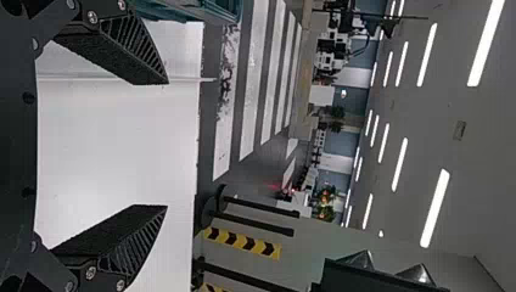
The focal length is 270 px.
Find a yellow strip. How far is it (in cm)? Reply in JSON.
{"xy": [268, 250], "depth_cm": 248.8}
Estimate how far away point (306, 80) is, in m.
7.08
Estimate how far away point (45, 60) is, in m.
0.30
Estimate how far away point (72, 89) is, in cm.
33.7
